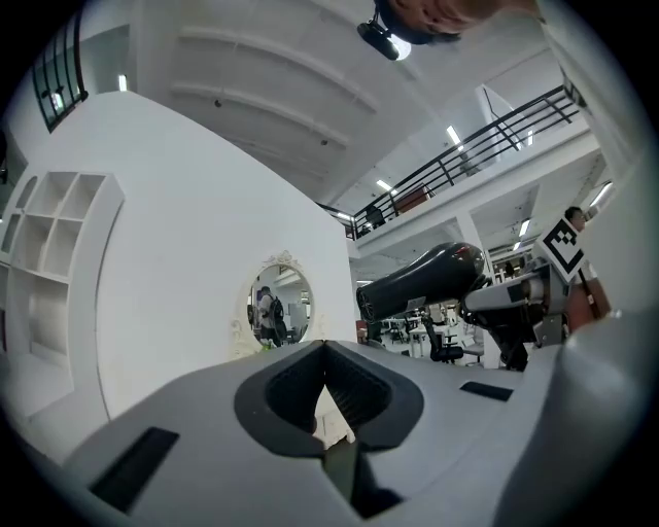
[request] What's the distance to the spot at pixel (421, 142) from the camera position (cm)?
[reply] ~347.7 centimeters.
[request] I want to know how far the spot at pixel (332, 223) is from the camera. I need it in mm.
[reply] ~1529 millimeters.
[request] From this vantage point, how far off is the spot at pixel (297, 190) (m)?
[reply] ~1.385 meters.
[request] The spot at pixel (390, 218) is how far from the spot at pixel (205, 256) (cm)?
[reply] ~390.6 centimeters.
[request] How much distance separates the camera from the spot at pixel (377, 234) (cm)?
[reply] ~354.8 centimeters.
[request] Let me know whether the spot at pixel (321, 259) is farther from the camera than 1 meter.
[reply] Yes.
